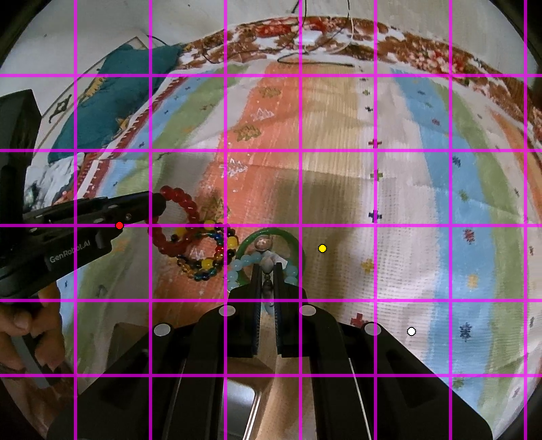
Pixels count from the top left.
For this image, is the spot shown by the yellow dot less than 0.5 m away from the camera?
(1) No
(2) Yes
2
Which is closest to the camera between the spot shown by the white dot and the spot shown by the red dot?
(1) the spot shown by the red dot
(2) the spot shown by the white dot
1
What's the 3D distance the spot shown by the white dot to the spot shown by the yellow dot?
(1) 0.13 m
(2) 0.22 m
1
